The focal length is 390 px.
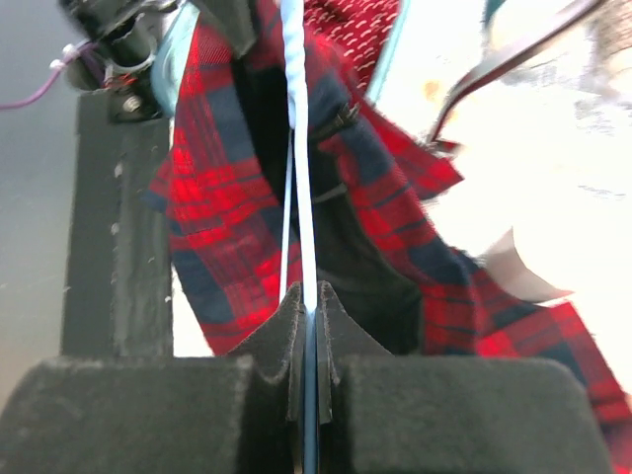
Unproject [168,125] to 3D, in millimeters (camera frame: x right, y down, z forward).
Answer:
(-191, -149, 498)

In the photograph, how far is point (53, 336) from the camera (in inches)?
16.31

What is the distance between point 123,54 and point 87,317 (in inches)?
12.72

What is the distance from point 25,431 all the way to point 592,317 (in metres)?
0.482

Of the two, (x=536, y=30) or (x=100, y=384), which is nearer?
(x=100, y=384)

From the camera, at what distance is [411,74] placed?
50.0cm

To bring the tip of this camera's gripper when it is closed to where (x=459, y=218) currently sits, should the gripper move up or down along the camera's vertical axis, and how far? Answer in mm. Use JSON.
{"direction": "up", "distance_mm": 45}

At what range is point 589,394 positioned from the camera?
0.310 meters

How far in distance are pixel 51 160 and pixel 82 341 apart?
0.237 m

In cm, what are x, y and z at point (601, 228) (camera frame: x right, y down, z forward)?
(31.6, -1.4, 42.4)

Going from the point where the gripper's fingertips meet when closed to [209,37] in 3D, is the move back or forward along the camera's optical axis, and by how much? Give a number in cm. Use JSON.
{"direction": "forward", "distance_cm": 3.5}

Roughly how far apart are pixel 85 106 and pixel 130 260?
234 mm

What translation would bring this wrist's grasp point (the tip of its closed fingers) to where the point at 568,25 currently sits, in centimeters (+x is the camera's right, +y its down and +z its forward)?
(15.5, -15.1, 8.5)

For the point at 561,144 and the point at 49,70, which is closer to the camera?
the point at 561,144

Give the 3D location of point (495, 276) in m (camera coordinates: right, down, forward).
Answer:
(0.170, 0.034, 0.366)

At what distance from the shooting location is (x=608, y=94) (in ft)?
1.568

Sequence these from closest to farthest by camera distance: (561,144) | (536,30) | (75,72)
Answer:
(536,30) → (561,144) → (75,72)

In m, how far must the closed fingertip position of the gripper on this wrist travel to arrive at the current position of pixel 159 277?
0.331

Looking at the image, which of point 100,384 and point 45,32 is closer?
point 100,384

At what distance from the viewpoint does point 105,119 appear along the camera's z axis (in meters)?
0.501

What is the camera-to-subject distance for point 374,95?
39.6 cm

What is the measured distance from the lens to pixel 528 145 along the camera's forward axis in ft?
1.511

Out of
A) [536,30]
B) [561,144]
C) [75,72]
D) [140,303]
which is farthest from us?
[75,72]

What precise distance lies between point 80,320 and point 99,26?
1.063 feet

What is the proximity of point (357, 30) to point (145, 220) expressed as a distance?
0.318 m

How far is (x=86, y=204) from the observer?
0.463m

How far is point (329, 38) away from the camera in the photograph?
1.350 feet
